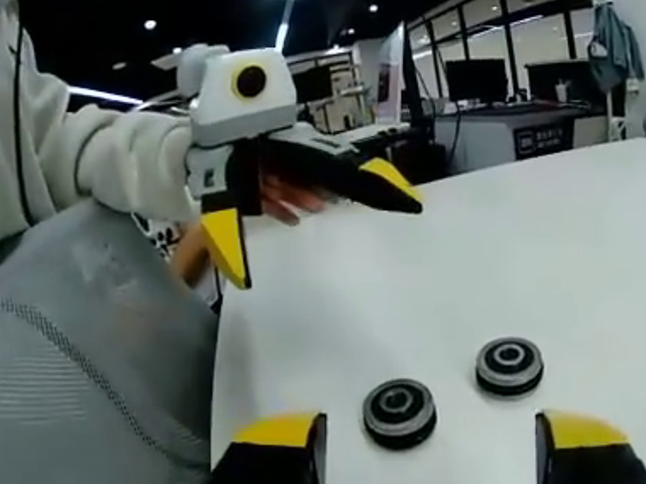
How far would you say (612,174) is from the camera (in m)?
0.500

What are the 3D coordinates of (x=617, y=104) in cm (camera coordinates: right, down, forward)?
(196.5, -100.7, 173.8)

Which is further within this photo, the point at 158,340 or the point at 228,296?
the point at 228,296

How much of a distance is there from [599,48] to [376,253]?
2399mm

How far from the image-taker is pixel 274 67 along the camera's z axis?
231 millimetres

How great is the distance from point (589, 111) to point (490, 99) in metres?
0.880

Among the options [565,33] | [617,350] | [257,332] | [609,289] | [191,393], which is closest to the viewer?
[617,350]

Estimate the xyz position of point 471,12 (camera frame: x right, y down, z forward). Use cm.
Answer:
(182.1, -320.5, 391.5)

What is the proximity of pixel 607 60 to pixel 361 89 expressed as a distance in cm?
317.2

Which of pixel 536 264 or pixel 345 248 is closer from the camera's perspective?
pixel 536 264

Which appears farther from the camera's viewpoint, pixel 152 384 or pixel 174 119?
pixel 174 119

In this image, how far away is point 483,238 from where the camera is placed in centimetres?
39.6

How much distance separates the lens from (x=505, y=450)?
0.492ft

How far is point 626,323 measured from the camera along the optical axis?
19.1cm

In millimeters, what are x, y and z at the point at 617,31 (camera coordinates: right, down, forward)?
(1770, -1425, 1432)

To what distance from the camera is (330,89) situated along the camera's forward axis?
377.5cm

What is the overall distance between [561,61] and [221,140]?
3.465 m

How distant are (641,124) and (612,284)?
2.400m

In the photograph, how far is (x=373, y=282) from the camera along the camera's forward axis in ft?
1.220

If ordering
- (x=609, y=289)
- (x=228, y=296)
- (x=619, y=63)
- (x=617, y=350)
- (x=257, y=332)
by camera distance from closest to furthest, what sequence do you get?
1. (x=617, y=350)
2. (x=609, y=289)
3. (x=257, y=332)
4. (x=228, y=296)
5. (x=619, y=63)

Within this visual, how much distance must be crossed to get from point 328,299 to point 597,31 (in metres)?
2.568

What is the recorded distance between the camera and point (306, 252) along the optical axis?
506 millimetres

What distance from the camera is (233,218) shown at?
201 mm
